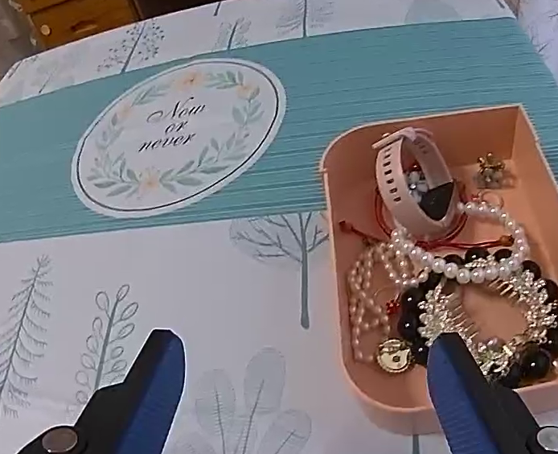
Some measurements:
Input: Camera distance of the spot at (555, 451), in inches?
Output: 2.7 in.
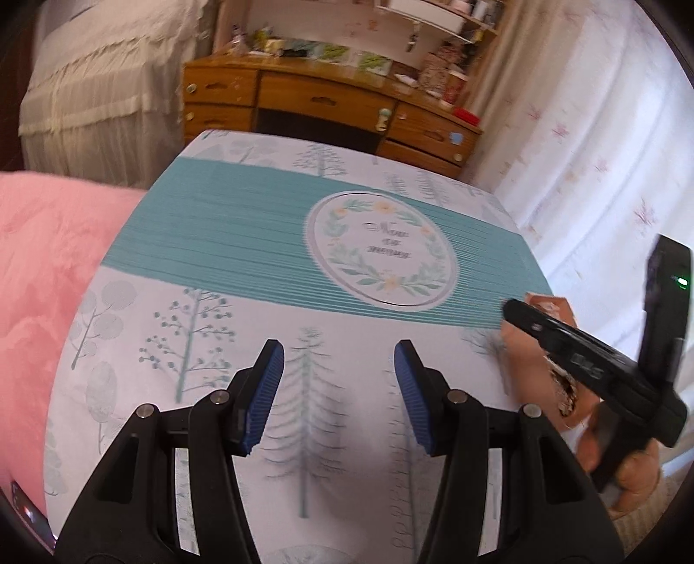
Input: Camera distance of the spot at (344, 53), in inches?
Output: 41.3 in.
